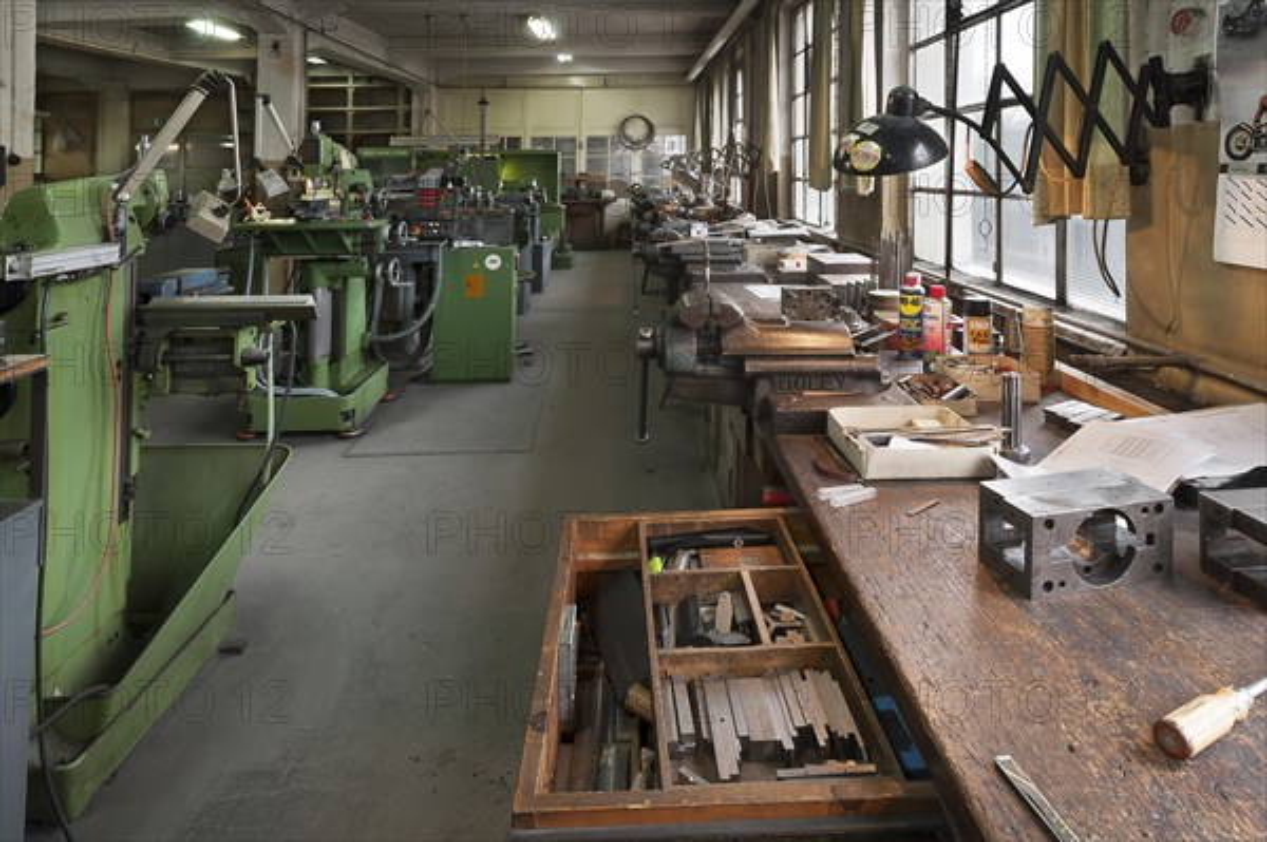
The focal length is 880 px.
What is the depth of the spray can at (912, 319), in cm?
227.1
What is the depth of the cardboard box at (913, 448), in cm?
140.6
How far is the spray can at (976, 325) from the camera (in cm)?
217.8
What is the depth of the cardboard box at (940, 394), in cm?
186.9
